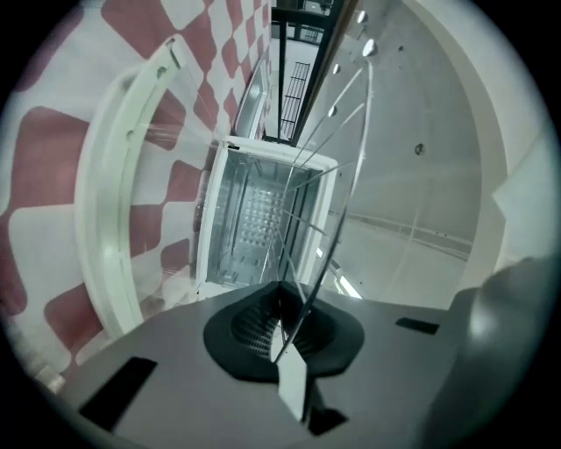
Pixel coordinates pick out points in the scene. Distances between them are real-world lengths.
Query: Can you estimate how far the spot at pixel (165,143) is from the spot at pixel (239,131)?
Result: 0.280 metres
Query: checking depth order, the spot at pixel (348,237) or the spot at pixel (239,131) nearer the camera?
Result: The spot at pixel (239,131)
Query: What's the distance to the spot at pixel (331,192) from the camera position?
Result: 0.274 metres
Query: which one is more distant the spot at pixel (165,143) or the spot at pixel (272,206)
Result: The spot at pixel (272,206)
